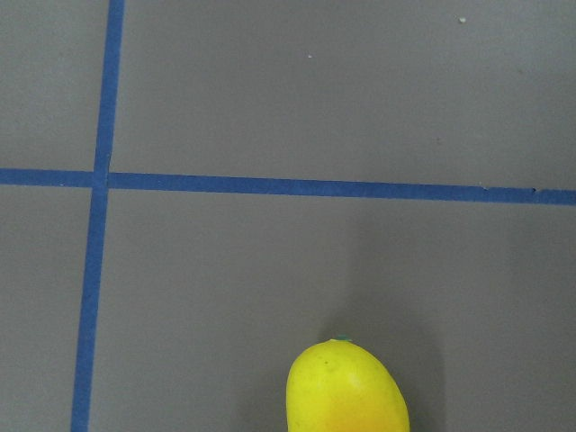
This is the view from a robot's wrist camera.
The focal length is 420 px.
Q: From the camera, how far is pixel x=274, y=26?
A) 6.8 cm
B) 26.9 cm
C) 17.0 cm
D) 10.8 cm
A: B)
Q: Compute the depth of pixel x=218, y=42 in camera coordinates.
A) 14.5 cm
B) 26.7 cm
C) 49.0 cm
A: B)
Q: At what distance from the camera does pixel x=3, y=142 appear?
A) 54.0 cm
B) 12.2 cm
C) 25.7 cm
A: C)
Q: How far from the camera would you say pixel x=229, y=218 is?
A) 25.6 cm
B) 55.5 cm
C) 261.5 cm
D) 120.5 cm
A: A)
